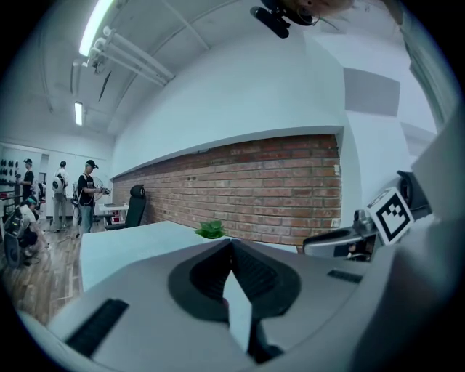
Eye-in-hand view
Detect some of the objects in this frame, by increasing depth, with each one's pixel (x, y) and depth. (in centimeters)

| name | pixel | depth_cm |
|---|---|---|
| green plant | [213, 229] | 54.5 |
| black office chair | [137, 201] | 114.7 |

